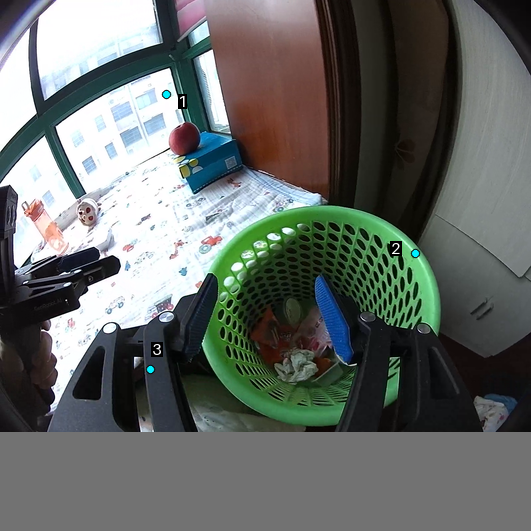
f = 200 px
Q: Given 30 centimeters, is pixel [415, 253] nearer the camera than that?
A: Yes.
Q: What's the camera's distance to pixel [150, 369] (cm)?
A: 4.6 centimeters.
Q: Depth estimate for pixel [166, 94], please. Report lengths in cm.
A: 68.7 centimeters.
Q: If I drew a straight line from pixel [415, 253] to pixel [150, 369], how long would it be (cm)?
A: 27.0 centimeters.
